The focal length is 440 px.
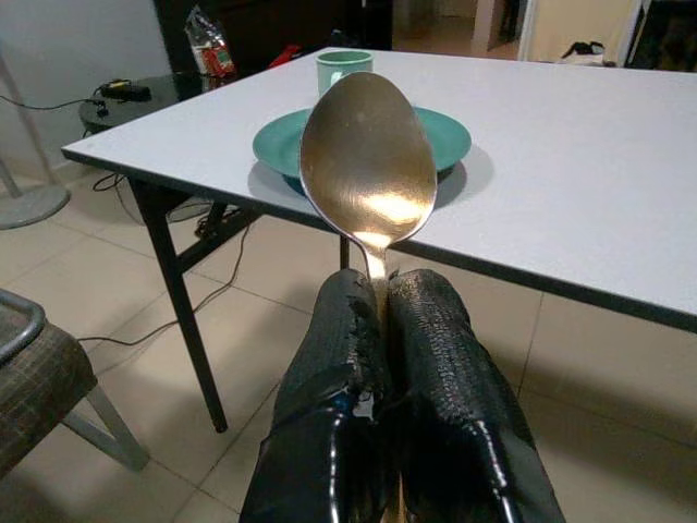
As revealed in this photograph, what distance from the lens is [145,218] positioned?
627mm

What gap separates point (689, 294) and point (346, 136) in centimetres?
27.4

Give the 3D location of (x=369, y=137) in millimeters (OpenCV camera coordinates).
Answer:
(7, -34, 127)

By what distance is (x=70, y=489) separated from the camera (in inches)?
33.71

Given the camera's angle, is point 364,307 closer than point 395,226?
Yes

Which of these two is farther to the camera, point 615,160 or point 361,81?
point 615,160

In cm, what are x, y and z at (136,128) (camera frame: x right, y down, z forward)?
(-28.8, -17.9, 60.6)

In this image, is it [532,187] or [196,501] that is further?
[196,501]

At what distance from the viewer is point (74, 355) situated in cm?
68.0

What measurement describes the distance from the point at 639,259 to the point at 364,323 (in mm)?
320

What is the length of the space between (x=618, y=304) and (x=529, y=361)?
83.2 cm

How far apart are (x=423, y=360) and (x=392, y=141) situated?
7.9cm

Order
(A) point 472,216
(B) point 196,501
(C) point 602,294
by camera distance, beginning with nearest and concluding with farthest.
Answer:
(C) point 602,294 → (A) point 472,216 → (B) point 196,501

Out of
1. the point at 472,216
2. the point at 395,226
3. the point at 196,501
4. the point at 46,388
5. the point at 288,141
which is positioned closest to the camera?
the point at 395,226

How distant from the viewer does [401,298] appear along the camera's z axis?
0.289 ft

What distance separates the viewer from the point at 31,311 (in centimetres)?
67.8

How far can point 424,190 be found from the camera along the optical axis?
128 mm

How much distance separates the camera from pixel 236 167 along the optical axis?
473 mm

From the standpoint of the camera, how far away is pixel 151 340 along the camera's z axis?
114.5 cm

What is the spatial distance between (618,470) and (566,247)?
2.418ft

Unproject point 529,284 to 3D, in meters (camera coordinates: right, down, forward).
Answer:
(0.130, 0.019, 0.313)

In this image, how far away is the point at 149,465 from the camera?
34.66 inches

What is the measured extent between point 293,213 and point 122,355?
93.4 centimetres
